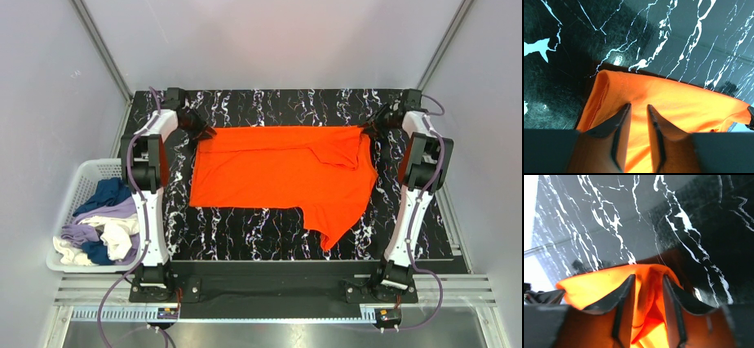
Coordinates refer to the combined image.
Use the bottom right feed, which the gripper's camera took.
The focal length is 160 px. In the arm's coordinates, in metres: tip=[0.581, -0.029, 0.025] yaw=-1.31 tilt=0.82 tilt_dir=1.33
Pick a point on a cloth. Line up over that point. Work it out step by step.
Cloth: at (593, 283)
Spot straight below the gripper: (648, 277)
Offset right in the image ~ -0.158 m
Offset up in the image ~ -0.100 m
Image right, in the arm's axes = (cos(yaw), sin(yaw)) = (cos(-1.31), sin(-1.31)) = (0.258, -0.966)
Image up, in the arm's axes = (-sin(yaw), cos(yaw)) = (0.966, 0.258)
Move = offset right * image right + offset up * image up = -0.158 * (0.258, -0.966) + (-0.100) * (0.966, 0.258) = (-0.137, 0.127) m
Goal = tip + move = (0.581, -0.029) + (-0.137, 0.127) = (0.444, 0.098) m
Length of the move = sqrt((-0.137)**2 + 0.127**2) = 0.187 m
Already lined up (within 0.02 m)? 0.187 >= 0.02, so no
